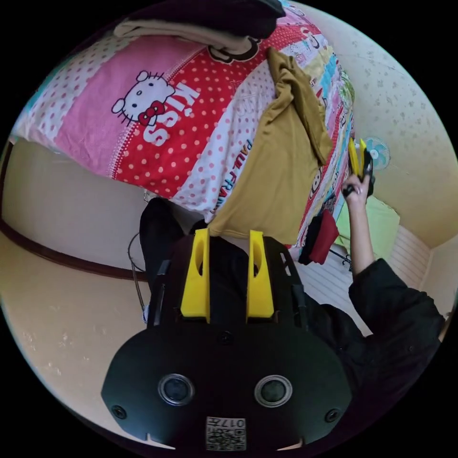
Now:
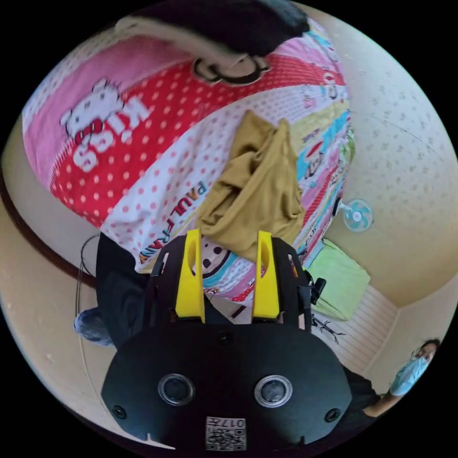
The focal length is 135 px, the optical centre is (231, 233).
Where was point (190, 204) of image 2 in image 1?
[243, 159]
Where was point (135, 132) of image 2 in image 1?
[194, 108]
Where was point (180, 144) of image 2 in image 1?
[228, 112]
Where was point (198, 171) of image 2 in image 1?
[244, 132]
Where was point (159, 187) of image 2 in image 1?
[223, 147]
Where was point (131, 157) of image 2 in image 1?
[197, 128]
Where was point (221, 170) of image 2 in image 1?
[257, 128]
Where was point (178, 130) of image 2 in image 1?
[223, 102]
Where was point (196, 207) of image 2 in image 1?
[248, 161]
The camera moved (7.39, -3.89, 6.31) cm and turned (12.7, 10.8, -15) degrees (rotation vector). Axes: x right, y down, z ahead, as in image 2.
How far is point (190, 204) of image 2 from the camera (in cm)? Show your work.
In image 1: (243, 159)
Lens distortion: too large to triangulate
Depth ≈ 20.9 cm
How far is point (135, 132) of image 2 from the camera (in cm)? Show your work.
In image 1: (194, 108)
Lens distortion: too large to triangulate
Depth ≈ 10.7 cm
